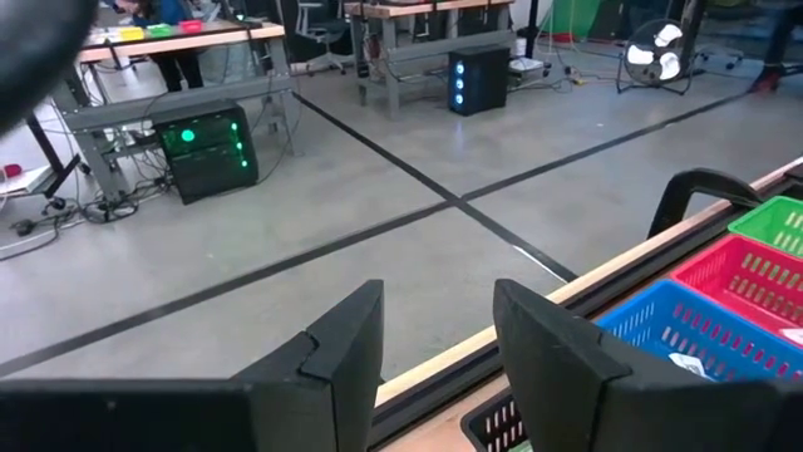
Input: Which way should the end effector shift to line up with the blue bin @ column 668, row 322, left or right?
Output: right
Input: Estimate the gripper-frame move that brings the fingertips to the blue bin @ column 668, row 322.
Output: right 20.9cm, then down 13.1cm, then forward 19.3cm
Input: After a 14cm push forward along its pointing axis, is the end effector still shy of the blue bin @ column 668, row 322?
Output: yes
